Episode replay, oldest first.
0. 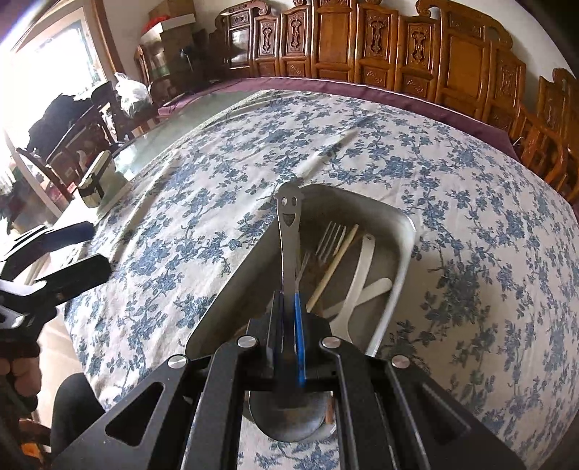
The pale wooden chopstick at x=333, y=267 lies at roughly 0.20 metres from the camera.
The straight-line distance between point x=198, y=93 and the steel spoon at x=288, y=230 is 1.53 metres.
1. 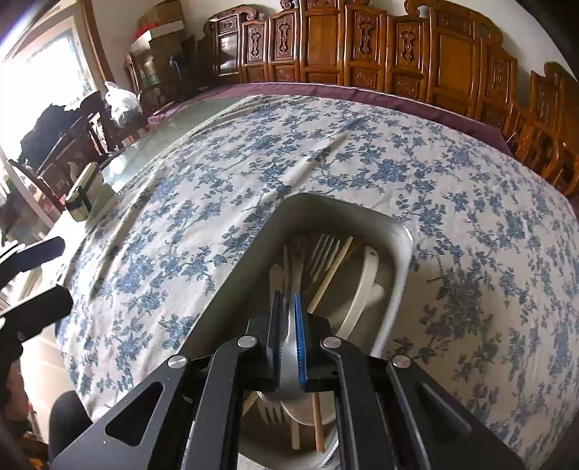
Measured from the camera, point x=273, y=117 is 0.45 metres away.
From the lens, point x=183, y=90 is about 1.20 metres away.
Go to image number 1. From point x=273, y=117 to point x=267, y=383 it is 0.51 metres.
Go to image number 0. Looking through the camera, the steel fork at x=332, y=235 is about 0.23 metres away.
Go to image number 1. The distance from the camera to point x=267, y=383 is 0.07 metres.
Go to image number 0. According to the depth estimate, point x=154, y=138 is 0.53 metres from the camera.
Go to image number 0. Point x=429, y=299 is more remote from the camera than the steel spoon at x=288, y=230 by 0.04 metres.
